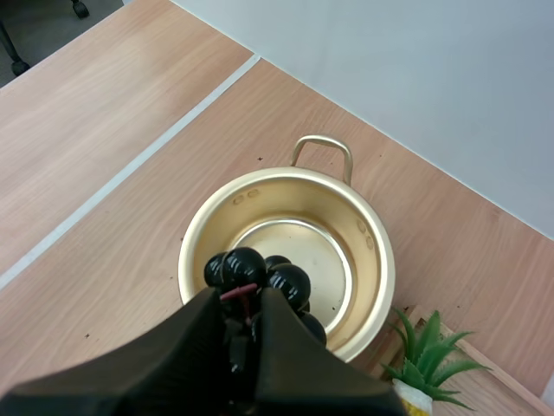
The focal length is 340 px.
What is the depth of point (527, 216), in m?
0.332
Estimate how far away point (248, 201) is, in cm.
29.2
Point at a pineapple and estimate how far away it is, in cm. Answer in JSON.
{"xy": [421, 374], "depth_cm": 23.4}
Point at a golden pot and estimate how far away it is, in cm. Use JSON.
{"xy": [295, 212], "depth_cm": 30.8}
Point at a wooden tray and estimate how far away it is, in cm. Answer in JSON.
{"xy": [491, 392], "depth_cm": 27.2}
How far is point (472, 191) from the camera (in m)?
0.354
